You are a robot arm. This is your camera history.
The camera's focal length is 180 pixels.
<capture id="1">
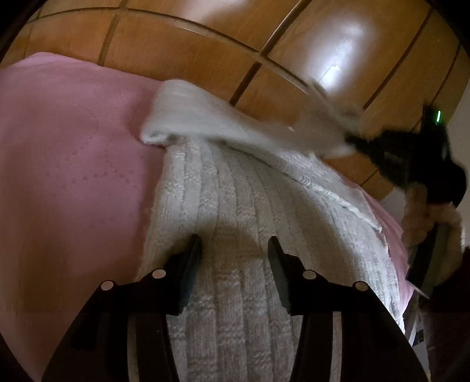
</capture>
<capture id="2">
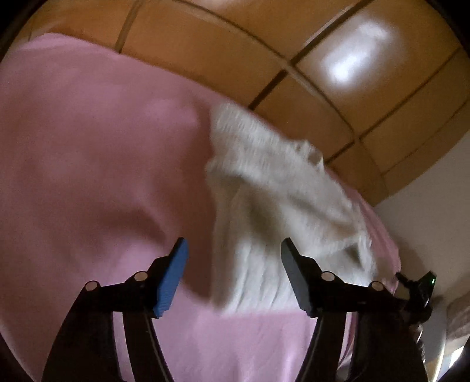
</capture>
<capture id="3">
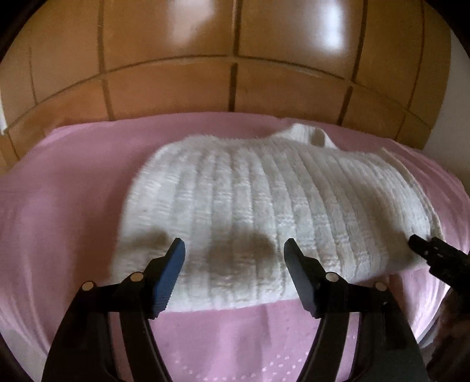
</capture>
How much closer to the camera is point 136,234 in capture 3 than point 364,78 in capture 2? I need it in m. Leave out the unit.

0.217

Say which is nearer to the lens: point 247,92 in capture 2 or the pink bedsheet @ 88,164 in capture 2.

pink bedsheet @ 88,164 in capture 2

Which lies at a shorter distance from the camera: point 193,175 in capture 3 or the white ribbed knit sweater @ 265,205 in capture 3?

white ribbed knit sweater @ 265,205 in capture 3

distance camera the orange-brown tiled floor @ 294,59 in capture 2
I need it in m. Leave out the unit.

0.338

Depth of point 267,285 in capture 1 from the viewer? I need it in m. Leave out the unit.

0.116

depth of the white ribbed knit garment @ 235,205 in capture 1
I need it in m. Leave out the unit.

0.156

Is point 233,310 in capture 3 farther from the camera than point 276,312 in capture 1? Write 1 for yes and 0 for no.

1

